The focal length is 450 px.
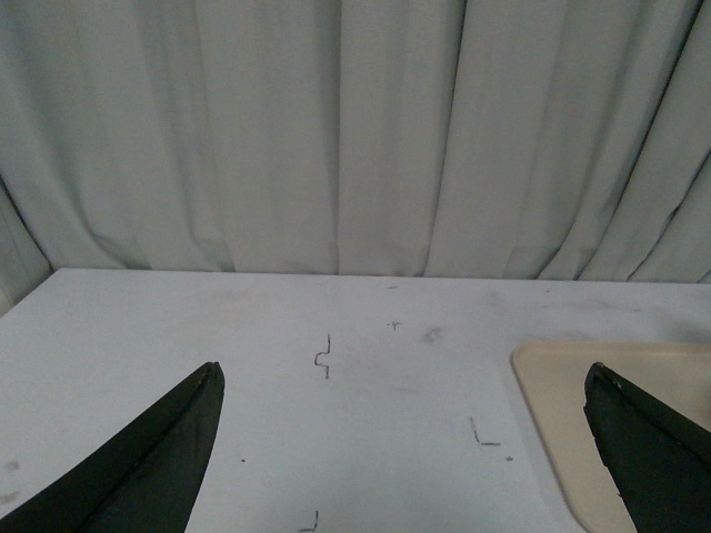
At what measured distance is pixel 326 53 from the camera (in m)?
0.446

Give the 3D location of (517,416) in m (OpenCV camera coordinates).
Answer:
(0.151, 0.135, 0.414)

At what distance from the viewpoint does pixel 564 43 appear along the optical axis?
439 mm

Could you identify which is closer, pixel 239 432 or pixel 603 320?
pixel 239 432

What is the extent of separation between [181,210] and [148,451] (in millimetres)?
525

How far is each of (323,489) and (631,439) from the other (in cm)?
30.9

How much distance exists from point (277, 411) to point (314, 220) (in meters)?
0.244

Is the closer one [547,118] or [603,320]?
[547,118]

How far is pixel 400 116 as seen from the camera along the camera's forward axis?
0.473 meters

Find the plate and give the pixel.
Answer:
[556, 389]

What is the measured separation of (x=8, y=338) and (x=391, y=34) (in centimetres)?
53.4

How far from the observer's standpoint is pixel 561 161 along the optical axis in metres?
0.512

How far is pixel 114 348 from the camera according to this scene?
0.488 metres

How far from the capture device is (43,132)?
495mm

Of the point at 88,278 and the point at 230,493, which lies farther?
the point at 88,278

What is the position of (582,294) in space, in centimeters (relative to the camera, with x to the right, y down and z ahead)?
(30.3, 2.9, 58.9)

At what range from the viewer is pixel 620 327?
53.3 centimetres

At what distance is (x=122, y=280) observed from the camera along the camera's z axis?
0.606 m
